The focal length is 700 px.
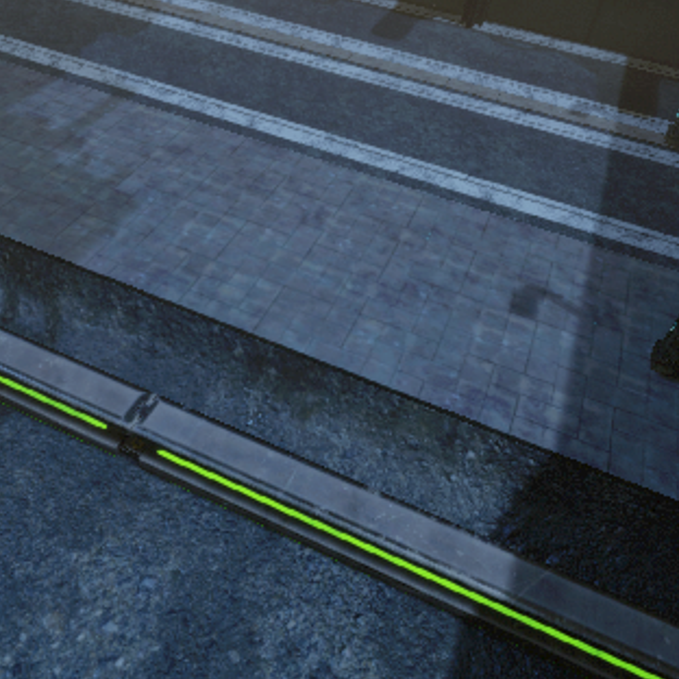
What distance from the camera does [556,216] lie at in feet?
43.9

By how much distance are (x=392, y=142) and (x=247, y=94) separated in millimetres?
3491

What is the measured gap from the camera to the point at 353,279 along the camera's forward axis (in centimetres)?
1121

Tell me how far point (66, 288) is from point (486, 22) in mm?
15250

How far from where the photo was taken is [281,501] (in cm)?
869

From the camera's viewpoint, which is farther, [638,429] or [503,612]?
[638,429]

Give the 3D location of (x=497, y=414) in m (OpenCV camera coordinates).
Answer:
(2.06, 0.98, 9.70)

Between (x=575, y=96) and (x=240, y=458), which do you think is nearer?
(x=240, y=458)

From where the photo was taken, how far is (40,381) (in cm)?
922

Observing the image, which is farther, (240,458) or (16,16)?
(16,16)

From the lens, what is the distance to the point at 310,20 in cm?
1861

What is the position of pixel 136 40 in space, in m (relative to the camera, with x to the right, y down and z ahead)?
(-5.05, -7.40, 16.35)

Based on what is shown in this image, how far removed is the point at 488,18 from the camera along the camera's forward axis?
2040 cm

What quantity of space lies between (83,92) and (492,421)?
10877 mm

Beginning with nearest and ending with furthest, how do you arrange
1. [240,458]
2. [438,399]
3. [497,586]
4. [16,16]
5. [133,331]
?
[497,586] < [240,458] < [438,399] < [133,331] < [16,16]

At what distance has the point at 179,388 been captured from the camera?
1019 cm

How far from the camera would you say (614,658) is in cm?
856

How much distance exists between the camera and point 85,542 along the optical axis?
855 cm

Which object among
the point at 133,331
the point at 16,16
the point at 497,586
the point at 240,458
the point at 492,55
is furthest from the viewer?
the point at 492,55

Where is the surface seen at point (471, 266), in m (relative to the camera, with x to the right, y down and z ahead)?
(2.14, -1.25, 11.91)

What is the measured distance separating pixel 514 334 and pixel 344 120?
21.7ft

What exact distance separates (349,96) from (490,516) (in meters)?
10.1

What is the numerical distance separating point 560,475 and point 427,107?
9.51 metres
